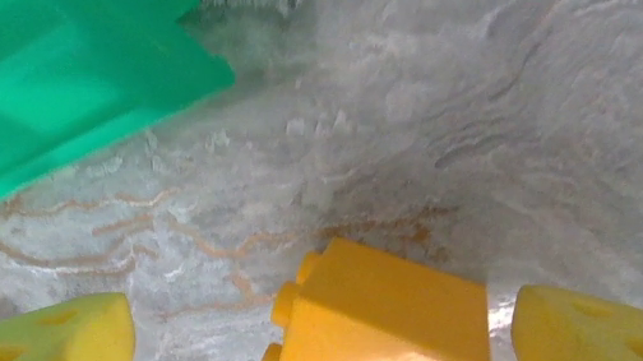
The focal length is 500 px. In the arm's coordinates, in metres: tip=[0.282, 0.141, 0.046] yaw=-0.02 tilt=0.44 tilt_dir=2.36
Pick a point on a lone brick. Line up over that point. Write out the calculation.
Lone brick: at (374, 343)
Going straight down, the gripper lands at: (331, 301)
Gap right in the image ≈ 0.009 m
Gap up in the image ≈ -0.006 m
Image right, in the arm's axes = (cos(yaw), sin(yaw)) = (cos(-0.02), sin(-0.02)) = (1.000, -0.020)
Image up, in the arm's axes = (-sin(yaw), cos(yaw)) = (0.020, 1.000)
Move = gap right × image right + gap up × image up = 0.009 × (1.000, -0.020) + (-0.006) × (0.020, 1.000) = (0.009, -0.006) m
Target = tip + move = (0.282, 0.141) + (0.009, -0.006) = (0.291, 0.135) m
Length of the move = √(0.009² + (-0.006)²) = 0.011 m
Lined up before the move (within 0.02 m)? 0.011 < 0.02, so yes
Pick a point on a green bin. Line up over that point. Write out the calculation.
Green bin: at (22, 10)
Going straight down, the gripper lands at: (331, 301)
Gap right in the image ≈ -0.095 m
Gap up in the image ≈ 0.061 m
Image right, in the arm's axes = (cos(yaw), sin(yaw)) = (cos(-0.02), sin(-0.02)) = (1.000, -0.020)
Image up, in the arm's axes = (-sin(yaw), cos(yaw)) = (0.020, 1.000)
Move = gap right × image right + gap up × image up = -0.095 × (1.000, -0.020) + 0.061 × (0.020, 1.000) = (-0.094, 0.063) m
Target = tip + move = (0.282, 0.141) + (-0.094, 0.063) = (0.188, 0.204) m
Length of the move = √((-0.094)² + 0.063²) = 0.113 m
Lined up before the move (within 0.02 m)? 0.113 ≥ 0.02, so no
